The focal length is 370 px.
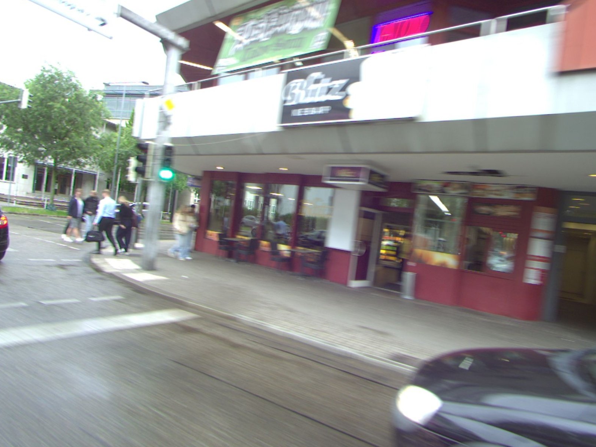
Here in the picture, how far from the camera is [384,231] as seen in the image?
1712cm

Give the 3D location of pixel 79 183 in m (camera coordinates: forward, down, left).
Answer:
(43.26, -4.37, 25.19)

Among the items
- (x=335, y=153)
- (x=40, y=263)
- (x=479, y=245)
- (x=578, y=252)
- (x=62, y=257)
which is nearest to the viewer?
(x=335, y=153)

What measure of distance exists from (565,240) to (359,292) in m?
4.69

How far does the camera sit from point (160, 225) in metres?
9.21

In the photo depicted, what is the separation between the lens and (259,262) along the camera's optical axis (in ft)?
39.6

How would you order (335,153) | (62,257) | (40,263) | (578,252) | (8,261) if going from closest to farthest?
(335,153) < (8,261) < (40,263) < (62,257) < (578,252)

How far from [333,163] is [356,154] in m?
1.05

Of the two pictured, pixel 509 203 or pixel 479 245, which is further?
pixel 479 245

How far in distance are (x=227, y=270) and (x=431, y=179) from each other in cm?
599

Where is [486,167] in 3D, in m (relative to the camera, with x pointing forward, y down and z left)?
(6.69, -0.99, -3.46)

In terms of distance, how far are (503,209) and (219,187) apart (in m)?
9.85

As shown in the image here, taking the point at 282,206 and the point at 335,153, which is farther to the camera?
the point at 282,206

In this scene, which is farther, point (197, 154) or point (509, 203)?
point (197, 154)

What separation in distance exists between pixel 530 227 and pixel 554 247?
2.67 feet

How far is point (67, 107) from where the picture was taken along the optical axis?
23.2 meters

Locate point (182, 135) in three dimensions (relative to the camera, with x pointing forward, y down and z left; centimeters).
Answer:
(1005, -228, 311)

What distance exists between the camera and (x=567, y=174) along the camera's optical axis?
20.8 ft

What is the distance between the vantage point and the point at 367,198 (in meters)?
10.2

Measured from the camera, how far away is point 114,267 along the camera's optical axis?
9277 mm

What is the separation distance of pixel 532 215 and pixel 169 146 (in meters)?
8.40

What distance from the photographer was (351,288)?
31.6 ft

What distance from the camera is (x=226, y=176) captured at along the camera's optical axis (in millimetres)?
13480
